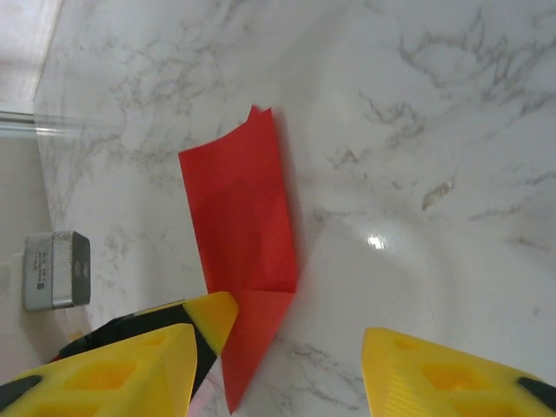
[INFO] depth reading for pixel <532, 386>: 6.1cm
[INFO] depth at pixel <178, 303>: 19.7cm
[INFO] est. distance pixel <284, 138> to pixel <515, 69>: 10.7cm
